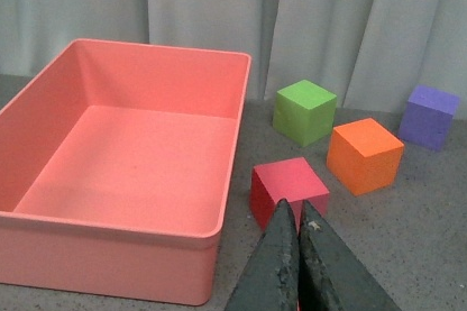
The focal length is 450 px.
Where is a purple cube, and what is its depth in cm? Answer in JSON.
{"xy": [430, 110], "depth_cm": 60.8}
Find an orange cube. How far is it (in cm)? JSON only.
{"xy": [365, 153], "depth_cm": 50.9}
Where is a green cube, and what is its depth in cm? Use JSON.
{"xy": [305, 106], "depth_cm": 59.5}
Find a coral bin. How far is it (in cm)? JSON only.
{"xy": [91, 189], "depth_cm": 51.8}
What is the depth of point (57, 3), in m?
0.69
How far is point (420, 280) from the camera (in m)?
0.44
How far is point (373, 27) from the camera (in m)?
0.63
